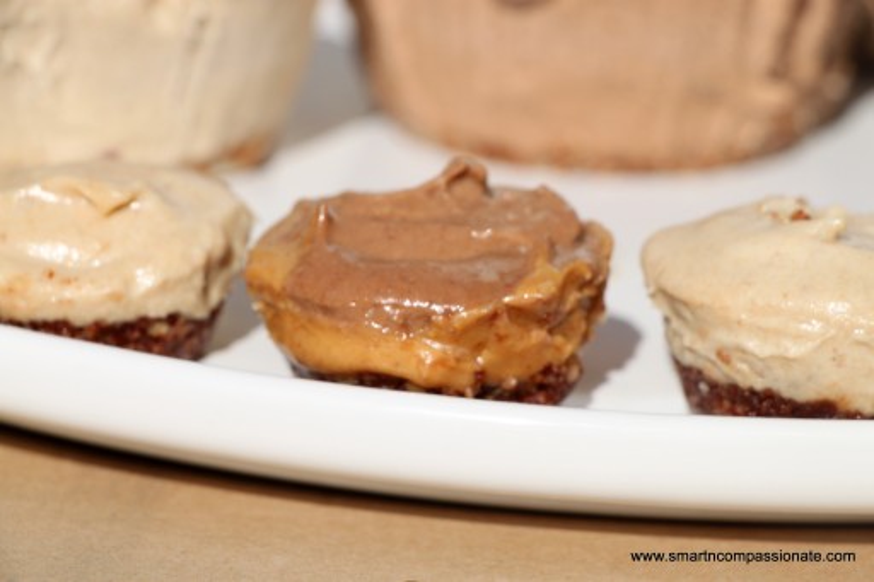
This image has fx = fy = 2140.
Tell me the distance from the viewpoint to the crumbly brown crust at (514, 393). (in metres)
Somewhere near 0.276 m.
Tell me the distance from the viewpoint to the dessert on plate at (434, 289). (in metres)
Somewhere near 0.270 m.
Tell me the distance from the viewpoint to pixel (634, 34). (in metres)
Somewhere near 0.364 m.
Tell me the distance from the viewpoint to pixel (99, 94). (in metres)
Somewhere near 0.346 m.
Tell me the distance from the viewpoint to pixel (152, 185). (in metres)
Somewhere near 0.296 m.
Tell me the distance from the viewpoint to pixel (120, 282). (in metres)
Somewhere near 0.280 m.
